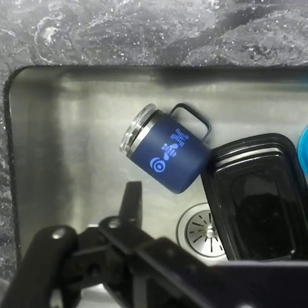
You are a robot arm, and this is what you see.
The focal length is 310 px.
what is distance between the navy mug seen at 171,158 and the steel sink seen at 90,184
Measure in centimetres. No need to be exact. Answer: 19
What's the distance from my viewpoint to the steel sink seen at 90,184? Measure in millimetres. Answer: 557
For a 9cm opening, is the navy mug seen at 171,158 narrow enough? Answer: No.
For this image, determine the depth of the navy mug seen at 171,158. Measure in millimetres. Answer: 435
